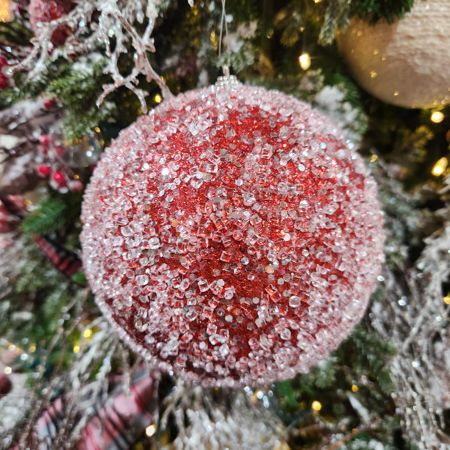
Looking at the picture, what's the actual width of the red glittered ornament ball at 231,234?
~12.0 cm.

Can you tell how far the red glittered ornament ball at 231,234 is from the camera?
~12.9 cm.

